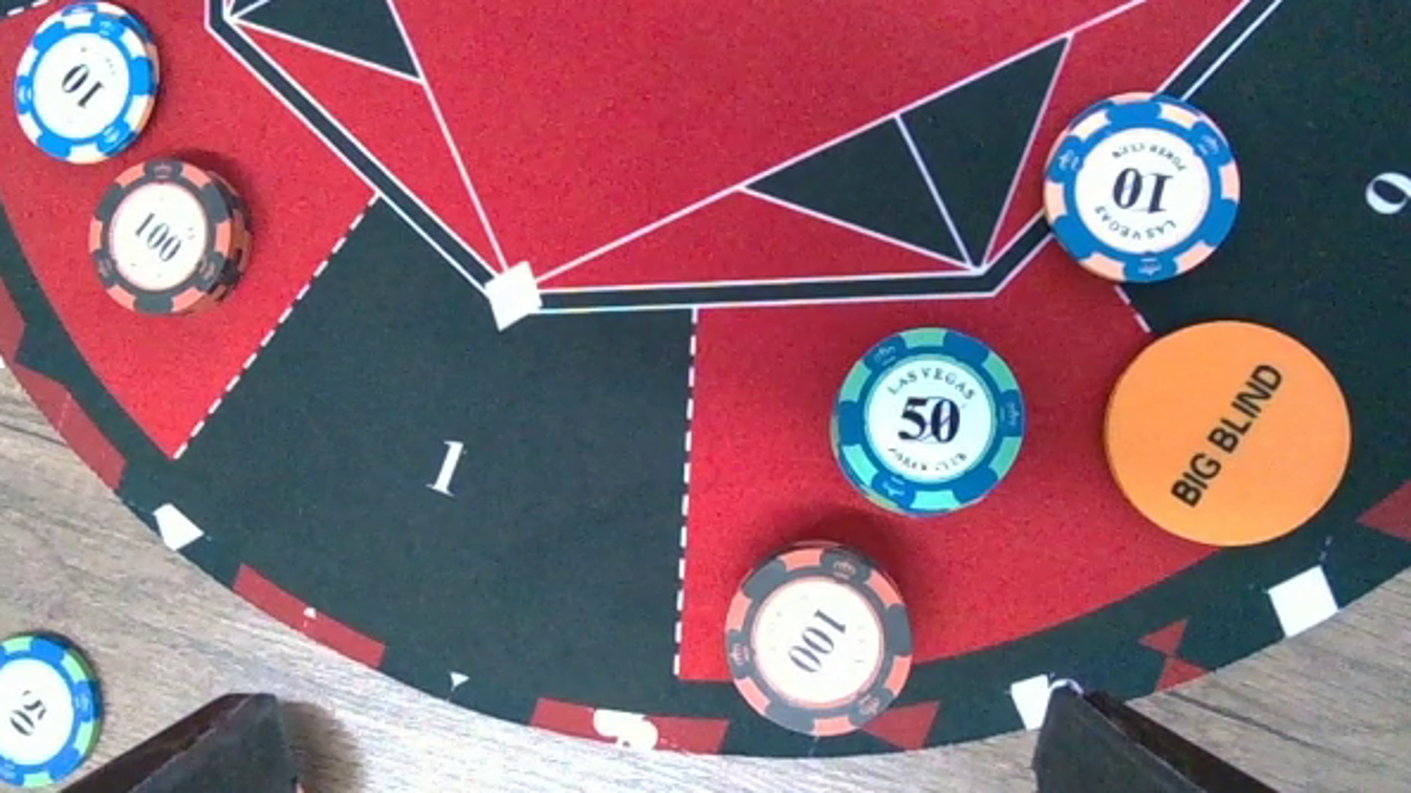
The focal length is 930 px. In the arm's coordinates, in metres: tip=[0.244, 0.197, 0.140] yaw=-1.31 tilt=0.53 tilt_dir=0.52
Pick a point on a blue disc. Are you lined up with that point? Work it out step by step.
Blue disc: pixel (927, 423)
Where the gripper would land: (734, 609)
Error right in the image ≈ 0.042 m
Error up in the image ≈ 0.041 m
Image right, in the arm's axes = (cos(yaw), sin(yaw)) = (cos(-1.31), sin(-1.31)) = (0.258, -0.966)
Image up, in the arm's axes = (-sin(yaw), cos(yaw)) = (0.966, 0.258)
Move = error right × image right + error up × image up = 0.042 × (0.258, -0.966) + 0.041 × (0.966, 0.258) = (0.050, -0.030) m
Goal = tip + move = (0.244, 0.197) + (0.050, -0.030) = (0.294, 0.167) m
Distance to move = √(0.050² + (-0.030)²) = 0.058 m
Lined up (within 0.02 m)? 0.058 ≥ 0.02, so no
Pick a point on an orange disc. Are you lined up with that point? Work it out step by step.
Orange disc: pixel (1229, 435)
Where the gripper would land: (734, 609)
Error right in the image ≈ 0.106 m
Error up in the image ≈ 0.038 m
Image right, in the arm's axes = (cos(yaw), sin(yaw)) = (cos(-1.31), sin(-1.31)) = (0.258, -0.966)
Image up, in the arm's axes = (-sin(yaw), cos(yaw)) = (0.966, 0.258)
Move = error right × image right + error up × image up = 0.106 × (0.258, -0.966) + 0.038 × (0.966, 0.258) = (0.064, -0.093) m
Goal = tip + move = (0.244, 0.197) + (0.064, -0.093) = (0.308, 0.104) m
Distance to move = √(0.064² + (-0.093)²) = 0.113 m
Lined up (within 0.02 m)? 0.113 ≥ 0.02, so no
